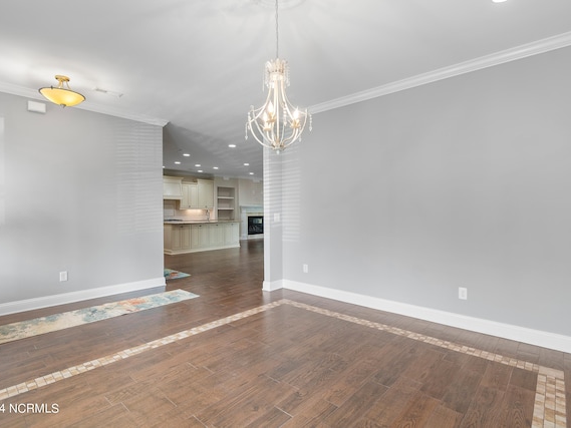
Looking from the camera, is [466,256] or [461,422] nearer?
[461,422]

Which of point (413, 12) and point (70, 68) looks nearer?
point (413, 12)

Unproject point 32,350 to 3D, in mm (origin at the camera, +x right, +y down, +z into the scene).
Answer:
(-2278, 1231, 2768)

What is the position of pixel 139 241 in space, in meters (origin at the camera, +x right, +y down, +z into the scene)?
(-2.31, 0.43, 4.86)

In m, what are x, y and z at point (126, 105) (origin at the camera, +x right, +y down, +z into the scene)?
(-2.24, -1.53, 4.32)

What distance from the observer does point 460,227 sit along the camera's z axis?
3.17m

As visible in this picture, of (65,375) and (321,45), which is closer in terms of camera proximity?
(65,375)

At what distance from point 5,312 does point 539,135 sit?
6052mm

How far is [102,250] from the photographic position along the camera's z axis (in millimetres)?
4476

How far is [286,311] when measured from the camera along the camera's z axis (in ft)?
12.4

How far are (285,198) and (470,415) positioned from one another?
3.51m

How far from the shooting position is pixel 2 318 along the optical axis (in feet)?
11.7

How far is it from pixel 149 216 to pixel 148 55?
272cm

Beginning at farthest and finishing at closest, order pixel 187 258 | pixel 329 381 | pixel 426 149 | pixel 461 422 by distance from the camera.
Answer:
1. pixel 187 258
2. pixel 426 149
3. pixel 329 381
4. pixel 461 422

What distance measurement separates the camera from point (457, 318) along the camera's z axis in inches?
126

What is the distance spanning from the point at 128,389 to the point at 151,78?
308 cm

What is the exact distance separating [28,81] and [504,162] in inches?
205

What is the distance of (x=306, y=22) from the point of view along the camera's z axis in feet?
7.96

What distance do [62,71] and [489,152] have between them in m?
4.50

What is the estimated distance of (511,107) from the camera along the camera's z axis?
9.42ft

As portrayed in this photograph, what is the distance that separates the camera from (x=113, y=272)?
4.59m

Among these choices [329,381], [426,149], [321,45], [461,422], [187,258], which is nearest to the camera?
[461,422]

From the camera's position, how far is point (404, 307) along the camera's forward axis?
356 cm
